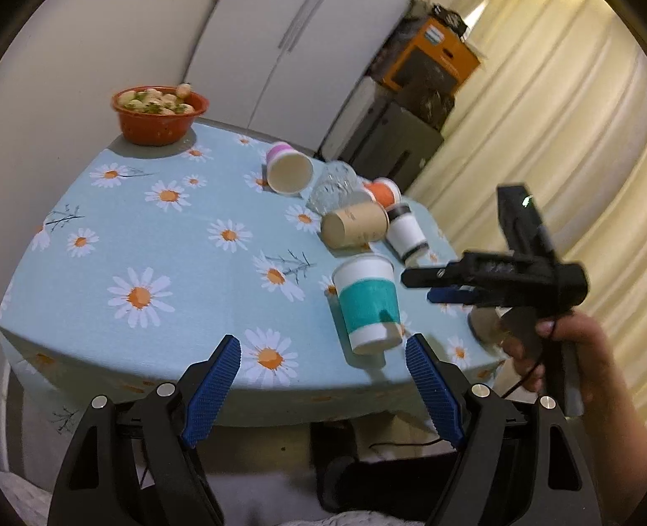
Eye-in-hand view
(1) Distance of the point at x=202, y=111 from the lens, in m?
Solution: 0.340 m
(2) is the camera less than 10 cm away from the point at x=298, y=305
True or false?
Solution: false
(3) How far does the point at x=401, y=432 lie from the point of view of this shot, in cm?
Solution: 66.0 cm
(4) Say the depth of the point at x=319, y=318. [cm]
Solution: 28.0 cm
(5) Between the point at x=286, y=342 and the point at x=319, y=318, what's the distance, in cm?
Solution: 5.3 cm
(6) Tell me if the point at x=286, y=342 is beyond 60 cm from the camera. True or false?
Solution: false
